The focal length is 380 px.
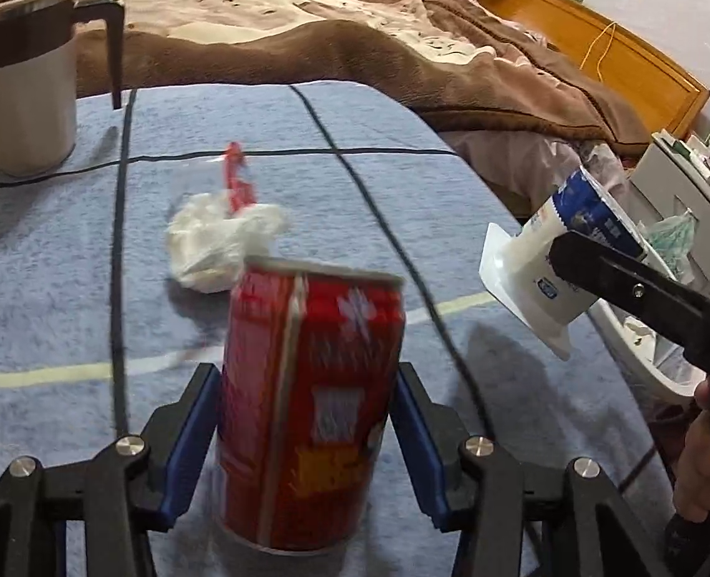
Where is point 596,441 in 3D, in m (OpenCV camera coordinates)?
(0.151, 0.093, 0.188)

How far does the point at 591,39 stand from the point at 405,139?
1513 millimetres

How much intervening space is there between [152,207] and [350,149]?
6.45 inches

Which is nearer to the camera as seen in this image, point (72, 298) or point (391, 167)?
point (72, 298)

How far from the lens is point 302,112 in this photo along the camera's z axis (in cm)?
31.7

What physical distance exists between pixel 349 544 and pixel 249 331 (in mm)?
100

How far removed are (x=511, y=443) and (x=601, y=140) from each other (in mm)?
932

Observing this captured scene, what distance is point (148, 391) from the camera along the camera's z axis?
0.141 m

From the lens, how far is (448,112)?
559 millimetres

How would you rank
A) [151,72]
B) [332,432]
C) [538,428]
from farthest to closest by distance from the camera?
[151,72] > [538,428] > [332,432]

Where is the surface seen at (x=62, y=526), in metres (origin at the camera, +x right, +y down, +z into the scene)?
(-0.064, 0.056, 0.055)

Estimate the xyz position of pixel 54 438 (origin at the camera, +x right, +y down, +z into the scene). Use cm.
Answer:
(-11.9, 6.4, 11.2)

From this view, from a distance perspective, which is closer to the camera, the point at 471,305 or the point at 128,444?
the point at 128,444

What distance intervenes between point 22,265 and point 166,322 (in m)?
0.097

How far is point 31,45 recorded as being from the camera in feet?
0.422

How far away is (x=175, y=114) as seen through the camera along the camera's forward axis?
0.268 m

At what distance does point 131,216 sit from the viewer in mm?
194

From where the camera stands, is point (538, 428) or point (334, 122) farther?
point (334, 122)

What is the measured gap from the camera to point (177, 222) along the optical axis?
163mm

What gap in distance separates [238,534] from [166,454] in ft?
0.153

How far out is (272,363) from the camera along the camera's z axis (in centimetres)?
9.1

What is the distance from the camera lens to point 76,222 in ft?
0.589

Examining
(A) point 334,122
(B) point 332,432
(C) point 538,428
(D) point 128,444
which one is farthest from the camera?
(A) point 334,122
